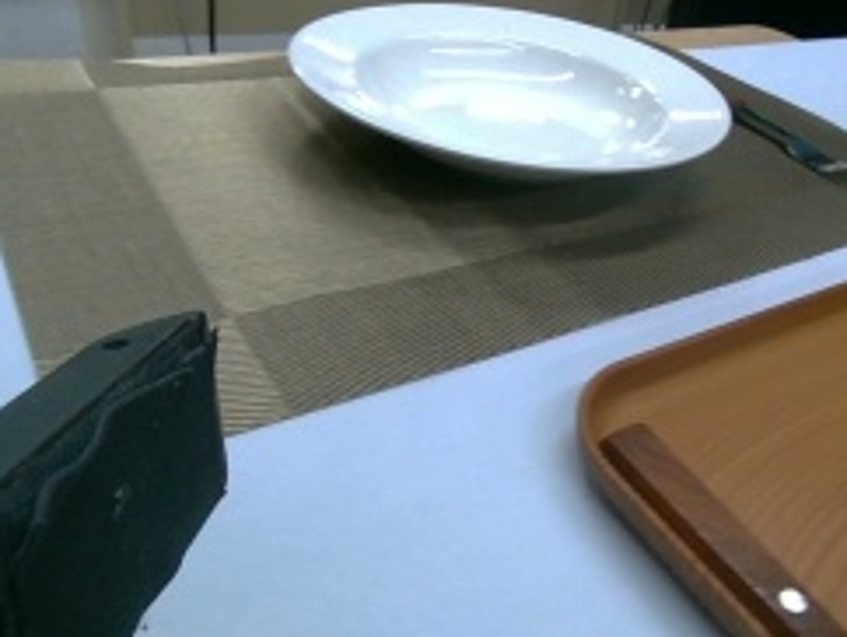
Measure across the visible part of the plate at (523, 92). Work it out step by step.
Physical size ≈ 20.5 cm
Edge pixels: (295, 38), (716, 143)
Apparent size = sqrt((716 - 295)^2 + (143 - 38)^2) = 434 px
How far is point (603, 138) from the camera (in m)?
0.393
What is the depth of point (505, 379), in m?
0.241
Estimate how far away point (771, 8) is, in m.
1.478
